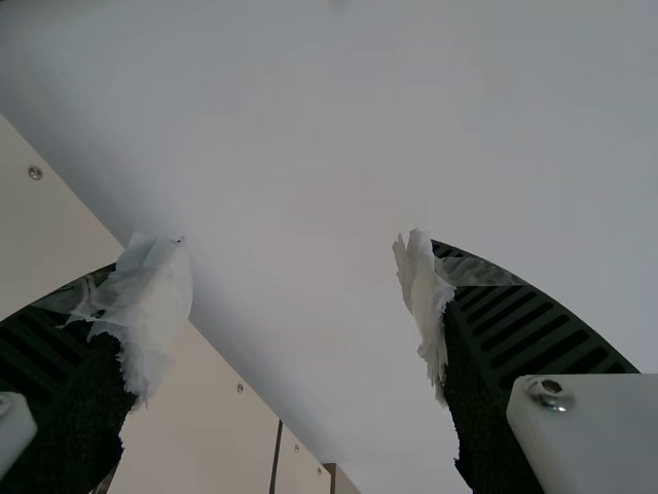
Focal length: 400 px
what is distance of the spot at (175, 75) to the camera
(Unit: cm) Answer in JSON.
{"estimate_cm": 38.7}
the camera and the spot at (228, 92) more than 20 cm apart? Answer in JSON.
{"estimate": true}
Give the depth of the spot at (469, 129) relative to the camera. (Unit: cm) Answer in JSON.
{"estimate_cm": 40.5}
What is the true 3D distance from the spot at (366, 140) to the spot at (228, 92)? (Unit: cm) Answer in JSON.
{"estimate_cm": 14.7}
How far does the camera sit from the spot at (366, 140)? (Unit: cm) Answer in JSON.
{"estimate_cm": 42.0}
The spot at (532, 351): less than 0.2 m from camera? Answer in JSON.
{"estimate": true}
